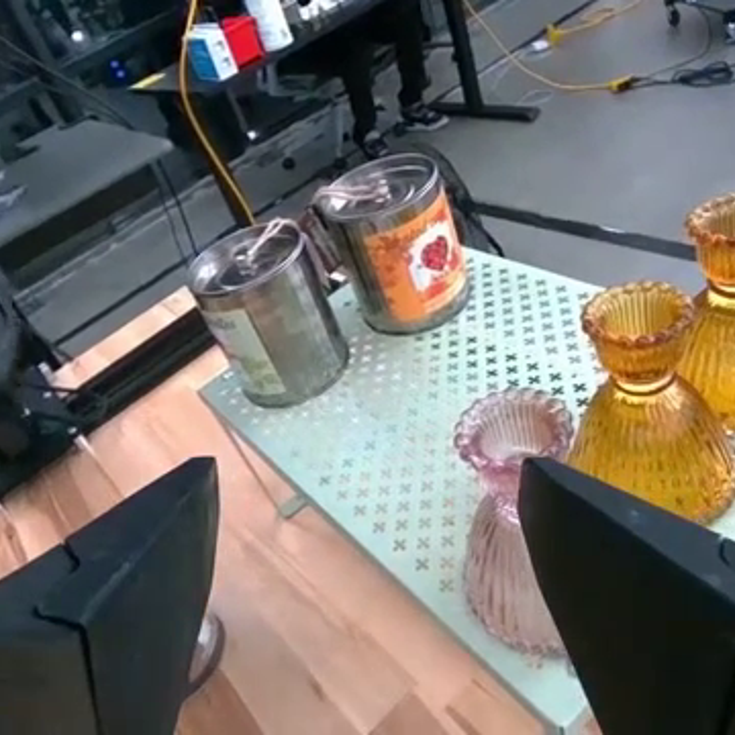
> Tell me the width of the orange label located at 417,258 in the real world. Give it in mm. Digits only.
57
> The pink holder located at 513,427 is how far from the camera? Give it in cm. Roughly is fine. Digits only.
23
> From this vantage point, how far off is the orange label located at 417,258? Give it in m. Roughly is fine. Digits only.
0.40
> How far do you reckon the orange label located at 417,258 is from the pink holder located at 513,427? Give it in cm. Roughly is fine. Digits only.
19
